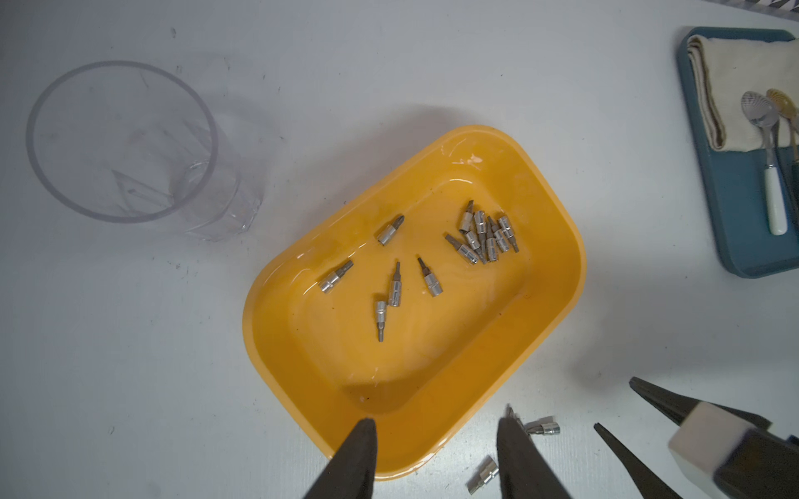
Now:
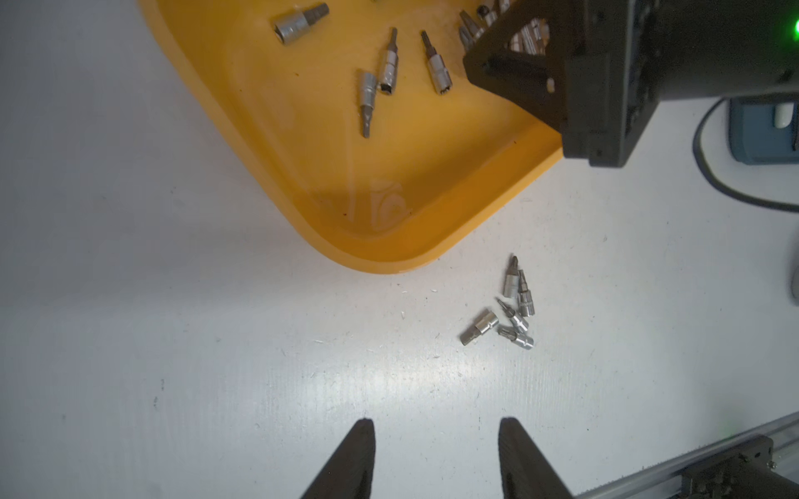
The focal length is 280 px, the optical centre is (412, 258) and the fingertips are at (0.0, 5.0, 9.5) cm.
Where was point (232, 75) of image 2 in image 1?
[291, 323]
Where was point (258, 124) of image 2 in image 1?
[307, 350]
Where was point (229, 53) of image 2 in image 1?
[291, 310]
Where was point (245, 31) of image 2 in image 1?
[301, 292]
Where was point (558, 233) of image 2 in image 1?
[551, 378]
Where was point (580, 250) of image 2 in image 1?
[575, 389]
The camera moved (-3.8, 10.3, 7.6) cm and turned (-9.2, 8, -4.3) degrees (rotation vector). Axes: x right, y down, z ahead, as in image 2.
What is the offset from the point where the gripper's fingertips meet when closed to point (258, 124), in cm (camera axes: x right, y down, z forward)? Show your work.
Match in image 1: (307, 350)
Lens distortion: small, but non-square pixels can throw off triangulation
Depth by eye: about 16.4 cm
Right of the camera: about -9.1 cm
Down from the camera: about -7.4 cm
Offset = (right, down, depth) - fingertips = (-9.1, -7.4, 16.4) - (0.0, 5.0, 9.5) = (-9.1, -12.4, 6.9) cm
Between the fingers? no
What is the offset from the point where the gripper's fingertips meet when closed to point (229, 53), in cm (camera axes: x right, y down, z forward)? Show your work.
Match in image 1: (291, 310)
Lens distortion: small
With the camera's turn undone = (291, 310) rotated by (9.2, -8, 4.3) degrees = (241, 255)
Disparity in y = 255 - 53 = 202 px
Pixels from centre = 255 - 258 = -3 px
Depth = (focal length * move down - pixels from centre * move ahead) / disparity = (280 * 10.3 - (-3) * 7.6) / 202 = (2884 - (-22.8)) / 202 = 2906.8 / 202 = 14.4 cm
Right of the camera: about -9.4 cm
Down from the camera: about -10.0 cm
Offset = (right, down, depth) - fingertips = (-9.4, -10.0, 14.4) - (0.0, 5.0, 9.5) = (-9.4, -15.0, 4.9) cm
Between the fingers? no
